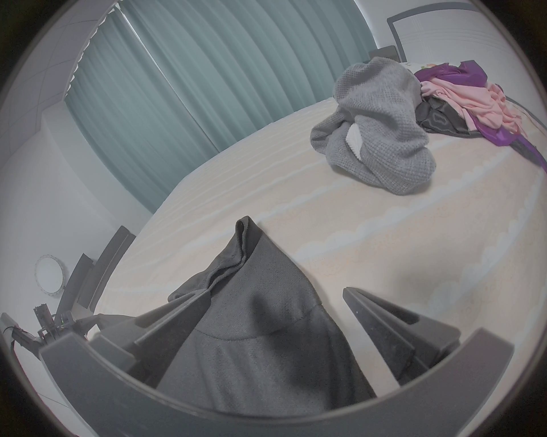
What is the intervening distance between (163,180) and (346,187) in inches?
83.64

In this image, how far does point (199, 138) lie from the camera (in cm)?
122.9

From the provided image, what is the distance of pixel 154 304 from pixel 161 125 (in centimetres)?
171.6

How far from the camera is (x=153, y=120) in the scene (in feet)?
3.489

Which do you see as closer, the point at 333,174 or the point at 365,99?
the point at 365,99

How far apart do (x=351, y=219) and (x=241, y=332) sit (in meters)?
0.138

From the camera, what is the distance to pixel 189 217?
0.355 meters

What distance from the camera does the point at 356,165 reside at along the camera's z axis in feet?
0.473

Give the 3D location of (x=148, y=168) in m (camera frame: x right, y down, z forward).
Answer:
(-1.587, -0.635, 1.464)

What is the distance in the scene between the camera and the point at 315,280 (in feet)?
0.357

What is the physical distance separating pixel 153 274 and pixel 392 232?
0.407 metres

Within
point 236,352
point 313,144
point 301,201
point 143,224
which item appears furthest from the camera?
point 143,224

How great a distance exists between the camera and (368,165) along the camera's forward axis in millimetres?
130

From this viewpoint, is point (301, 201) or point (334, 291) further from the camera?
point (301, 201)

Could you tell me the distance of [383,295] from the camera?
3.02 inches

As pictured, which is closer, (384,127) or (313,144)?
(384,127)

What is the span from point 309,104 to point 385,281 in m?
1.384

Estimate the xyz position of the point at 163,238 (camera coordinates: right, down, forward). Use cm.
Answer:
(-32.1, 5.8, 36.8)

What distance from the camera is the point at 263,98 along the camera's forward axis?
3.260ft

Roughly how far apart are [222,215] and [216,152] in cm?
132.5

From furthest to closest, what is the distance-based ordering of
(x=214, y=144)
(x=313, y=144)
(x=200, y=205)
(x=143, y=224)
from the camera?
(x=143, y=224) > (x=214, y=144) > (x=200, y=205) > (x=313, y=144)

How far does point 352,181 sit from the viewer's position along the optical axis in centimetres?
16.1

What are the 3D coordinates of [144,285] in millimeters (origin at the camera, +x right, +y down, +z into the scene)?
(-289, 150, 245)
